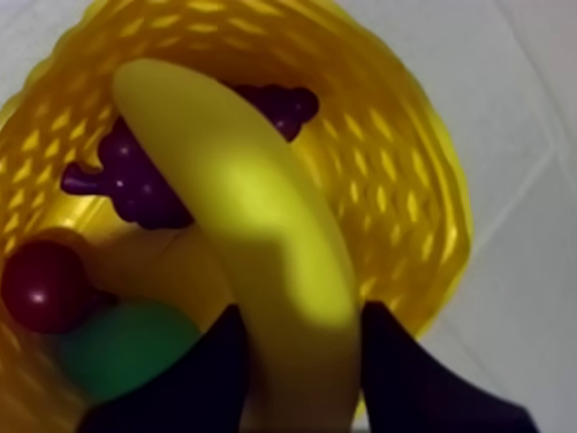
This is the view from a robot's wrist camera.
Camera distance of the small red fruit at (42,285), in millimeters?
That's 171 millimeters.

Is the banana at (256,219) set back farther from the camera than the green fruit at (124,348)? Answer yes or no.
No

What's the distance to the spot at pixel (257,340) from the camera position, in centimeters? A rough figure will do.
11 centimeters or so.

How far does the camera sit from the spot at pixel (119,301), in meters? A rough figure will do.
Estimated at 0.21 meters.

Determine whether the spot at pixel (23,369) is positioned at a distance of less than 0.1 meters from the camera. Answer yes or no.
No

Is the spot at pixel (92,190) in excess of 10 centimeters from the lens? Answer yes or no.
Yes

